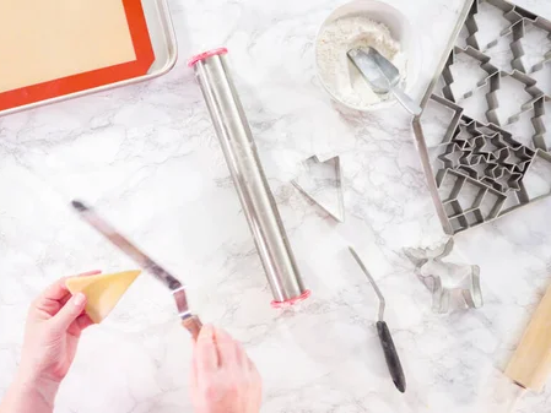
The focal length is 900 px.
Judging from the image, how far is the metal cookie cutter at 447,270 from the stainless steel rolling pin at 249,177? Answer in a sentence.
Measured in 3D, the distance from the metal cookie cutter at 447,270 to the stainless steel rolling pin at 249,177 is 1.1 feet.
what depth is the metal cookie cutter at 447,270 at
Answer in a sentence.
The distance between the lens and the metal cookie cutter at 447,270 is 4.3 feet.
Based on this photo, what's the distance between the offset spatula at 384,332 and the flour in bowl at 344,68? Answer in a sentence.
The 3D distance between the offset spatula at 384,332 and the flour in bowl at 344,68 comes to 1.3 feet.
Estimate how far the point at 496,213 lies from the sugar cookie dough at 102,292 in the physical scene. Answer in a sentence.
The distance from the sugar cookie dough at 102,292 to the point at 496,213 is 1.9 feet.
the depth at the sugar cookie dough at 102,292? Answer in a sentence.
From where the picture was taken, the sugar cookie dough at 102,292 is about 4.0 feet away.
